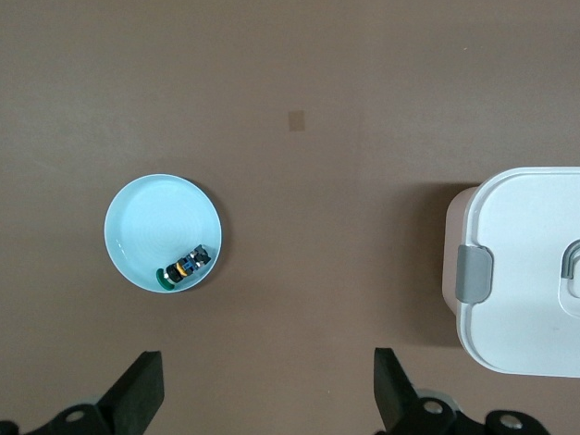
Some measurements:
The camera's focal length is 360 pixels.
[INFO] pixel (570, 27) depth value (cm): 50
[INFO] pixel (138, 178) ↔ pixel (346, 272) distance (cm): 36
[INFO] spatial distance pixel (259, 341) to pixel (186, 121) (cm): 36
[INFO] camera depth of pixel (64, 58) (cm): 55
[INFO] measured depth of pixel (138, 178) (cm): 56
